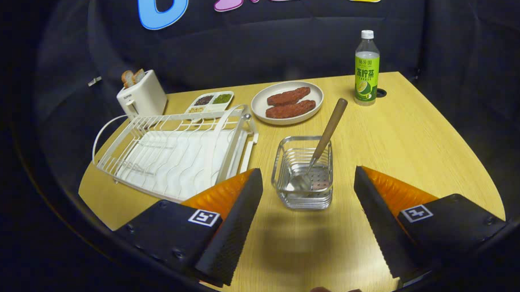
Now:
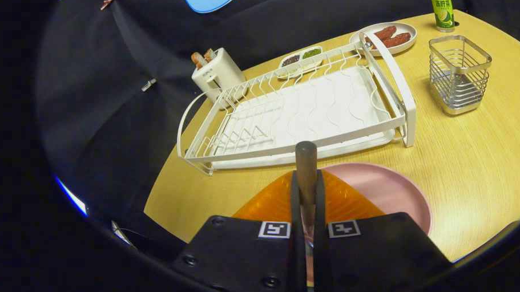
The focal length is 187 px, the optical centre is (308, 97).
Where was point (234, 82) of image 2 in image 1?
[148, 111]
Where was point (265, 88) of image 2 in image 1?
[170, 125]
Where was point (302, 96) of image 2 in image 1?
[185, 144]
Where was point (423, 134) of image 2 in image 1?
hidden
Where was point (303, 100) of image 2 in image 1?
[184, 148]
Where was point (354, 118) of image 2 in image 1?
[204, 182]
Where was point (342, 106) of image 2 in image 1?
[202, 166]
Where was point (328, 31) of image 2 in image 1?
[251, 73]
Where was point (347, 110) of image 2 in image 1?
[204, 171]
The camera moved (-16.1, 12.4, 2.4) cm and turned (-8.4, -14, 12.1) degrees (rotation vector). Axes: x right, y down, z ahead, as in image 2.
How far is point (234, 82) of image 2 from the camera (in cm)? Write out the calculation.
Same point in image 1: (148, 111)
Lens distortion: too large to triangulate
Depth by eye ≈ 53.2 cm
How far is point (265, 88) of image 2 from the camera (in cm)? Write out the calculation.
Same point in image 1: (170, 125)
Lens distortion: too large to triangulate
Depth by eye ≈ 56.4 cm
